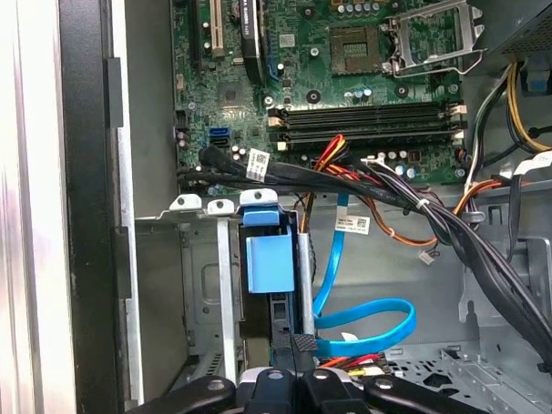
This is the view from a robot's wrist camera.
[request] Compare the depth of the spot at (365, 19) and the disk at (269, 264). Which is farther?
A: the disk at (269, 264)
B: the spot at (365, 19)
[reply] B
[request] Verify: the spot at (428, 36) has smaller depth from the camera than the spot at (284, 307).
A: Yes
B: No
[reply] B
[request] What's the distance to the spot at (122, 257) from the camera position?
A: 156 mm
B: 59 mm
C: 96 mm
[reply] A
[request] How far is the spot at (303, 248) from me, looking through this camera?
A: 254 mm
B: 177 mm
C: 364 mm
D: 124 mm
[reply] B
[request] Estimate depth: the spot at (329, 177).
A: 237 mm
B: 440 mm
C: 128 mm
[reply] A
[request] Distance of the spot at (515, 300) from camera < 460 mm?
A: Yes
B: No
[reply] A
